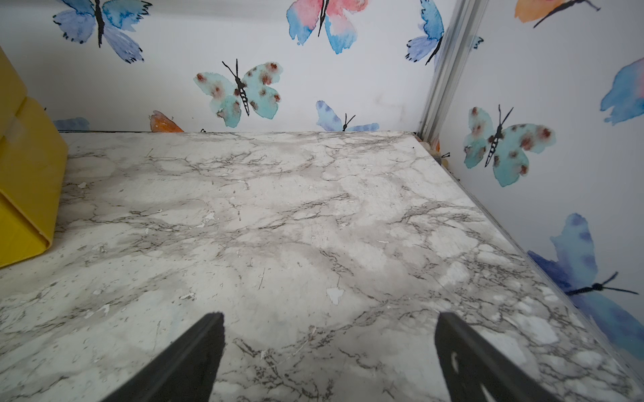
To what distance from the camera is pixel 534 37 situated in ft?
0.946

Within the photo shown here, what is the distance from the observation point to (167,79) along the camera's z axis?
38.6 centimetres

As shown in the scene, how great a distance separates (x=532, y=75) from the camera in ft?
0.960

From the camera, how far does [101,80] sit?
37.5 centimetres

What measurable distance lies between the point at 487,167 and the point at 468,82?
0.145 m

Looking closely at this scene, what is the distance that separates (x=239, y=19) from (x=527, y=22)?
407 mm

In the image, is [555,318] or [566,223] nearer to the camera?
[555,318]

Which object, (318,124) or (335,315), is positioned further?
(318,124)

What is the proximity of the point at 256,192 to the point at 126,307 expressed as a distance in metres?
0.161

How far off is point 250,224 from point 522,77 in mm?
400

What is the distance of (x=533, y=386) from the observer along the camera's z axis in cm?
6.0

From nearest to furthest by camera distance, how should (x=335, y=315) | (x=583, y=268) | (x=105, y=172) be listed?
1. (x=335, y=315)
2. (x=583, y=268)
3. (x=105, y=172)

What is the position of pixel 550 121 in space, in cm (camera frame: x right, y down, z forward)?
(27.8, -9.0, 27.5)

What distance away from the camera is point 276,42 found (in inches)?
14.81

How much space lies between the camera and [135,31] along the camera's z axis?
345 mm

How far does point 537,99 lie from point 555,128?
4.4cm

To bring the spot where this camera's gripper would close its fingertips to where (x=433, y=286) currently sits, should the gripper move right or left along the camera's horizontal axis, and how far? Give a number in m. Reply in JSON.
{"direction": "right", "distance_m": 0.103}

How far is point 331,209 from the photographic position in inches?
11.02

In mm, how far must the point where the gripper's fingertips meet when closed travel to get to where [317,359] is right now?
90

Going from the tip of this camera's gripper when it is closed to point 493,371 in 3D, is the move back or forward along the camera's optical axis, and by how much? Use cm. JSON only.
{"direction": "back", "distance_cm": 3.1}

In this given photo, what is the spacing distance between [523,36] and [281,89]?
36.6 centimetres

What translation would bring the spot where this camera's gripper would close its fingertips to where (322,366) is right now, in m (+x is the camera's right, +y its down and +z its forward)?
(-0.001, 0.061, 0.066)

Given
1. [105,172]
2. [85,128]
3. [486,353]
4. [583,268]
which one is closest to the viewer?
[486,353]

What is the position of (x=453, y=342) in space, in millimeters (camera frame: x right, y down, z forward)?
(48, 50, 83)

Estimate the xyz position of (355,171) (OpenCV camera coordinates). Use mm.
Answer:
(49, -40, 345)

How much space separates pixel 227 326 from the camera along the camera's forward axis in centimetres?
17.6
